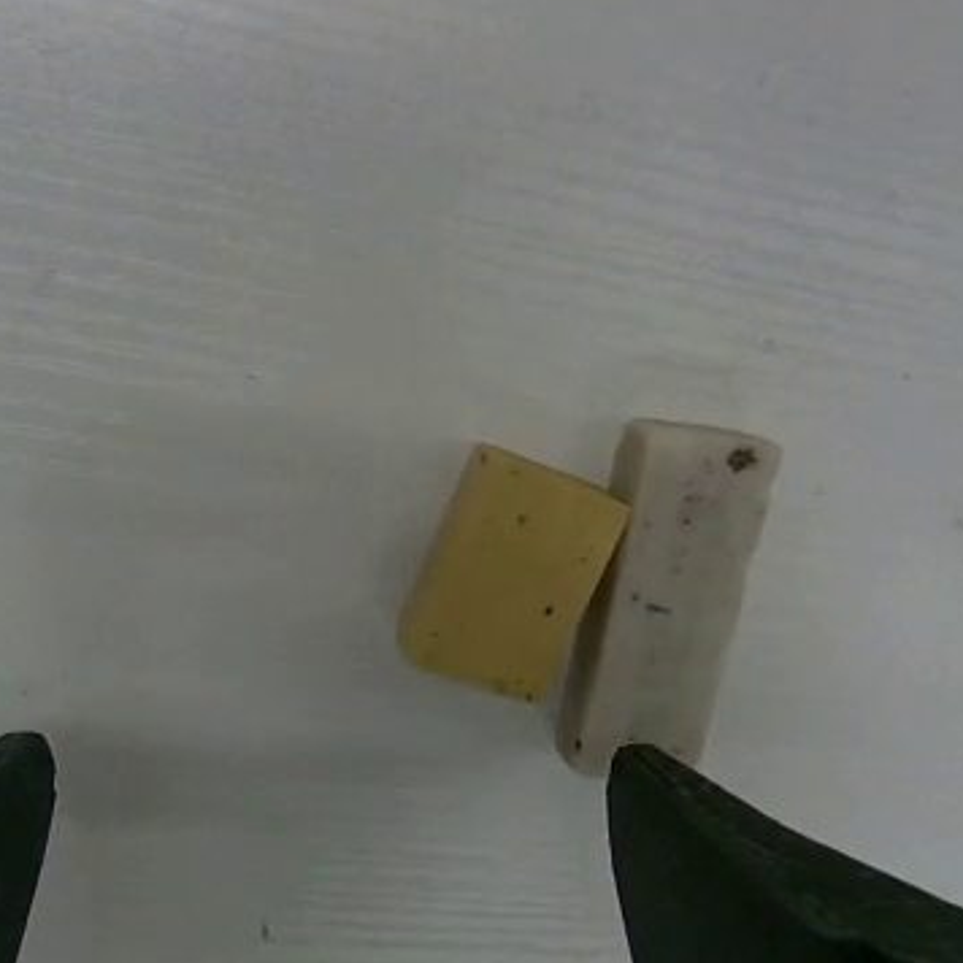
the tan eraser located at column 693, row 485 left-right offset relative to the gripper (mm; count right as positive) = 52
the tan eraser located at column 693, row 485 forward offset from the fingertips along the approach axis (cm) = 2.9
